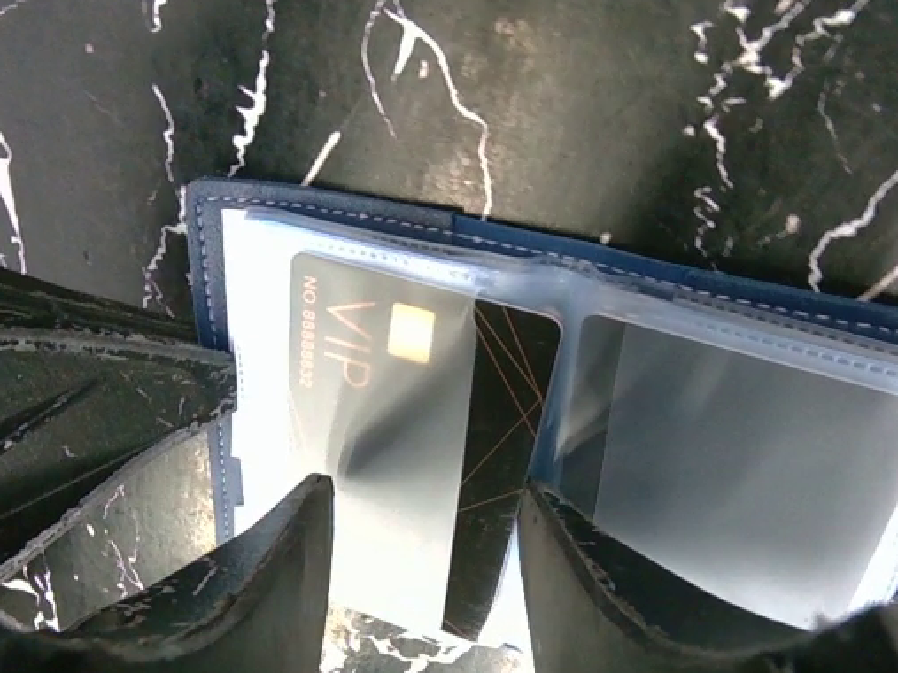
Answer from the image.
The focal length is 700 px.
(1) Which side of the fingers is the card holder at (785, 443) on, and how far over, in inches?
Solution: Taken left-right from the claw, the card holder at (785, 443) is located 2.5 in to the right.
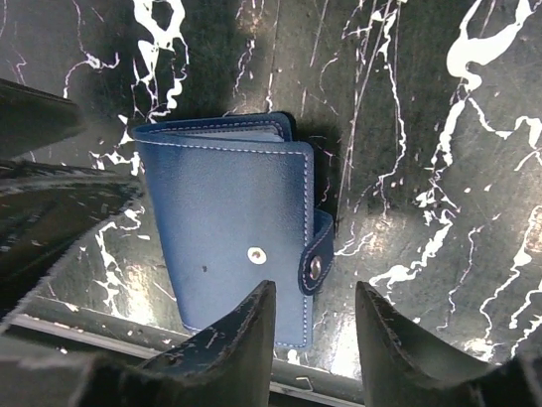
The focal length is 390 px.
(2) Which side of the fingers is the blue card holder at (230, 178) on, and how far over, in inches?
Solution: Taken left-right from the claw, the blue card holder at (230, 178) is located 1.4 in to the left.
